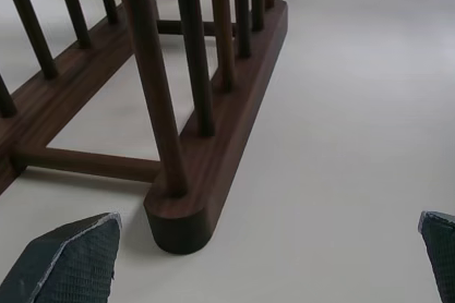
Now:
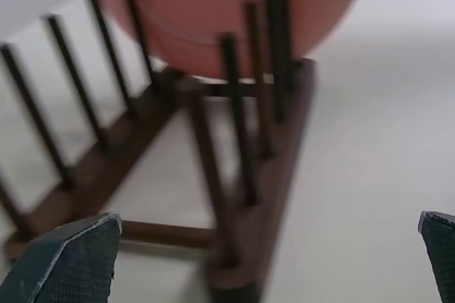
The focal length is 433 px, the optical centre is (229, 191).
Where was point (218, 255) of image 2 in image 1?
[163, 184]
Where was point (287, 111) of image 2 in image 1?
[251, 46]
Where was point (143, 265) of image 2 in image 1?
[85, 197]
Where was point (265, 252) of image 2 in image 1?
[217, 185]
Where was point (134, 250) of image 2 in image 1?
[76, 182]
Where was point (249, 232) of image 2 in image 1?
[200, 163]
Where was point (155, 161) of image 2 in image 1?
[107, 94]
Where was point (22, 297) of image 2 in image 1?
on the gripper
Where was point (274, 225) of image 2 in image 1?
[229, 158]
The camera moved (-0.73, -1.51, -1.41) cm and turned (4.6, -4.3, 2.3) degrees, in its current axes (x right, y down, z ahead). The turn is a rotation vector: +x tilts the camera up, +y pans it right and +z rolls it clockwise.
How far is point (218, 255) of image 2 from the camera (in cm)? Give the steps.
In image 1: (163, 184)
Lens distortion: small
With the camera's turn undone = (163, 184) rotated by (-4.6, 4.3, -2.3) degrees = (196, 221)
Disparity in y = 221 - 255 = -34 px
Pixels from centre = 221 - 191 = 30 px
Depth = (focal length · move down - pixels from centre · move ahead) / disparity = (433 · (-1.51) - 30 · (-1.41)) / (-34) = (-653.83 - (-42.3)) / (-34) = -611.53 / (-34) = 18.0 cm
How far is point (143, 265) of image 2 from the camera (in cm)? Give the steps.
In image 1: (85, 197)
Lens distortion: small
With the camera's turn undone = (85, 197) rotated by (-4.6, 4.3, -2.3) degrees = (121, 236)
Disparity in y = 236 - 265 = -29 px
Pixels from centre = 236 - 191 = 45 px
Depth = (focal length · move down - pixels from centre · move ahead) / disparity = (433 · (-1.51) - 45 · (-1.41)) / (-29) = (-653.83 - (-63.45)) / (-29) = -590.38 / (-29) = 20.4 cm
